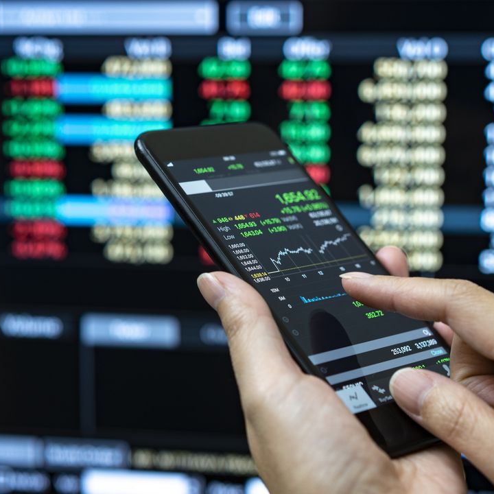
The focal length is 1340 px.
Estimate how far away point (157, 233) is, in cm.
64.8
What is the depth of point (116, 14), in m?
0.64
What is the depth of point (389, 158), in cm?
62.6
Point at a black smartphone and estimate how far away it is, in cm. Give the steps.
Location: (296, 265)
Endpoints: (184, 128), (438, 440)
Size in pixels = sqrt((438 - 184)^2 + (440 - 128)^2) = 402 px
Real size ≈ 13.8 cm
Distance = focal length * real size / size in pixels = 1340 * 13.8 / 402 = 46.0 cm
